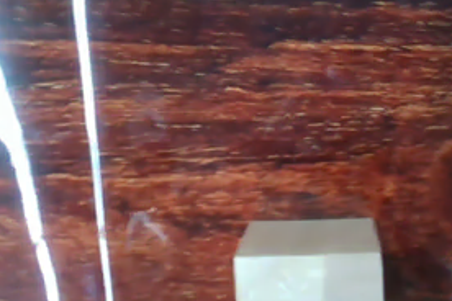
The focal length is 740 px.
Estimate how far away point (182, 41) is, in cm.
33.7
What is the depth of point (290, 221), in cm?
33.9
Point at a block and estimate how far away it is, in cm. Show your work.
Location: (307, 262)
Edges: (235, 272), (382, 272)
Span in pixels = 382 - 235 = 147 px
Real span ≈ 5.7 cm
Distance from the camera = focal length * real span / span in pixels = 740 * 5.7 / 147 = 28.7 cm
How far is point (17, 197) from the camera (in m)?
0.343
